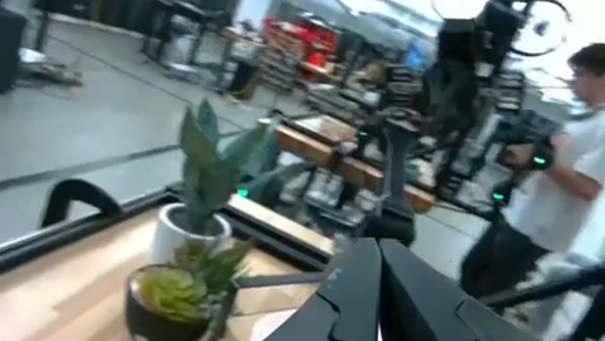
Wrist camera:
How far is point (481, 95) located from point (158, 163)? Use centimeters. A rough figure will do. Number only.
313
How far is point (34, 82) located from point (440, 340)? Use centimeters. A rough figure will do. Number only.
452
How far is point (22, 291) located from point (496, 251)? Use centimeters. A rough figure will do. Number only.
191
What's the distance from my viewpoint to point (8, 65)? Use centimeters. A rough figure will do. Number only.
337
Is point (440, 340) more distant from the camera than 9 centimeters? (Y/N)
N.
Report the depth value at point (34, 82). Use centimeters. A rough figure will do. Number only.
392
